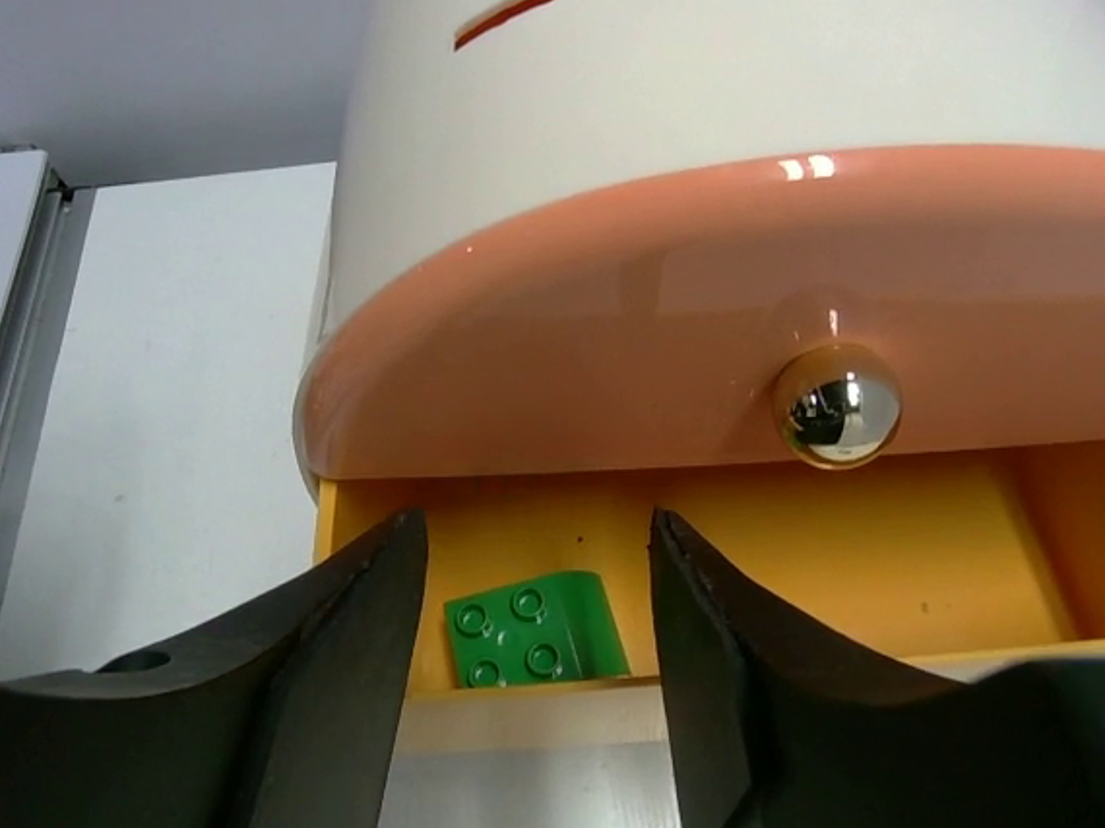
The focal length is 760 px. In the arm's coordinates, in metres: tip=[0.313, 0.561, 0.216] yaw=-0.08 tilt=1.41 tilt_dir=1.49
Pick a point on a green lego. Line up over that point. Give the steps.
Green lego: at (536, 631)
Where the gripper would land: (548, 639)
Offset right in the picture ≈ -0.003 m
Offset up in the picture ≈ 0.002 m
Picture right, in the arm's axes = (cos(yaw), sin(yaw)) = (cos(-0.08), sin(-0.08)) = (0.997, -0.080)
Picture up, in the arm's axes = (-sin(yaw), cos(yaw)) = (0.080, 0.997)
Move = offset right · picture right + offset up · picture up = -0.003 · (0.997, -0.080) + 0.002 · (0.080, 0.997) = (-0.003, 0.002) m
New position = tip + move = (0.313, 0.561) + (-0.003, 0.002) = (0.310, 0.563) m
Distance to move = √((-0.003)² + 0.002²) = 0.004 m
Lined up before the move (within 0.02 m)? 0.004 < 0.02, so yes
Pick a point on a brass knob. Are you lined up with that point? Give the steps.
Brass knob: at (836, 394)
Where the gripper would land: (548, 639)
Offset right in the picture ≈ 0.054 m
Offset up in the picture ≈ 0.015 m
Picture right, in the arm's axes = (cos(yaw), sin(yaw)) = (cos(-0.08), sin(-0.08)) = (0.997, -0.080)
Picture up, in the arm's axes = (-sin(yaw), cos(yaw)) = (0.080, 0.997)
Move = offset right · picture right + offset up · picture up = 0.054 · (0.997, -0.080) + 0.015 · (0.080, 0.997) = (0.055, 0.011) m
New position = tip + move = (0.313, 0.561) + (0.055, 0.011) = (0.368, 0.572) m
Distance to move = √(0.055² + 0.011²) = 0.056 m
Lined up (within 0.02 m)? 0.056 ≥ 0.02, so no
